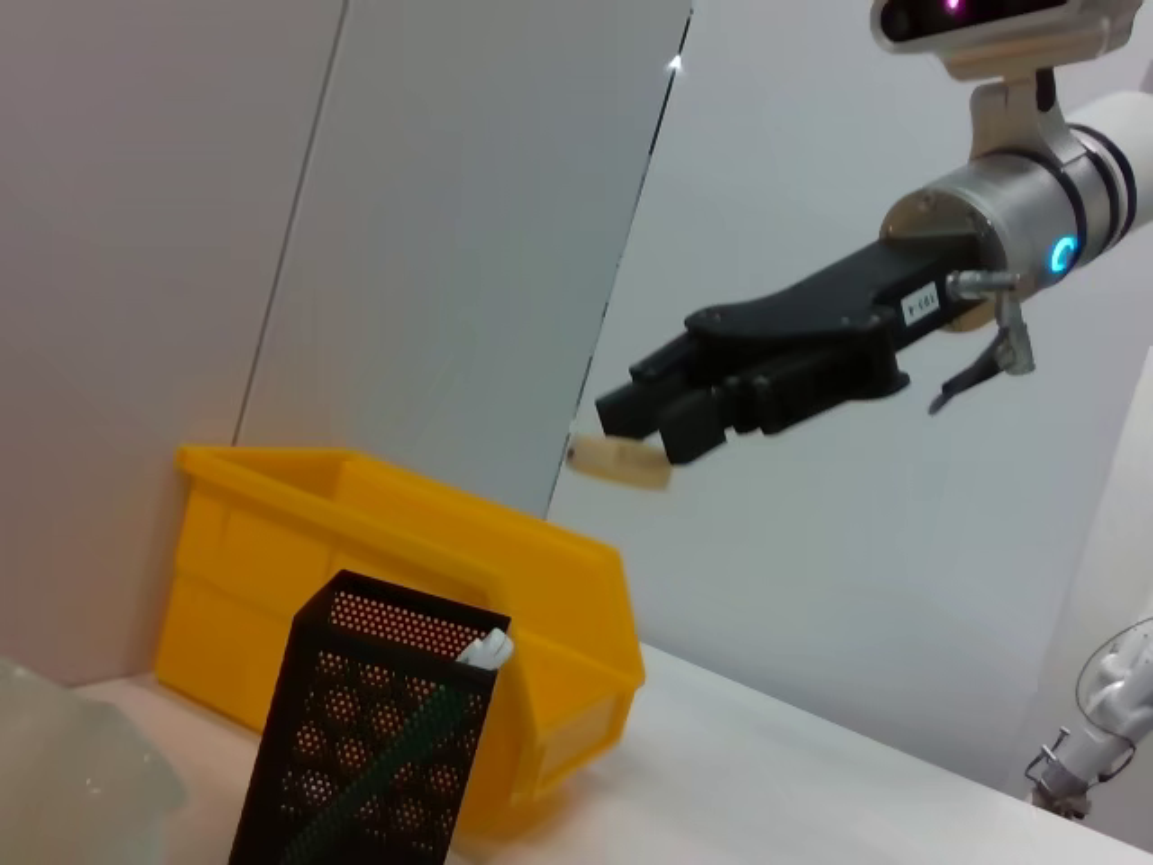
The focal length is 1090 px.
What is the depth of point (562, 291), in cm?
84.1
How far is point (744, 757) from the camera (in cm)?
69.8
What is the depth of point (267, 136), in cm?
52.0
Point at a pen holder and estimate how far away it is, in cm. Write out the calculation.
Location: (379, 712)
Opposite edges: (270, 712), (470, 766)
Size in pixels = √((470 − 270)² + (766 − 712)²) = 207 px
Actual size ≈ 7.0 cm
Distance from the camera = focal length × actual size ÷ size in pixels = 1090 × 7.0 ÷ 207 = 36.9 cm
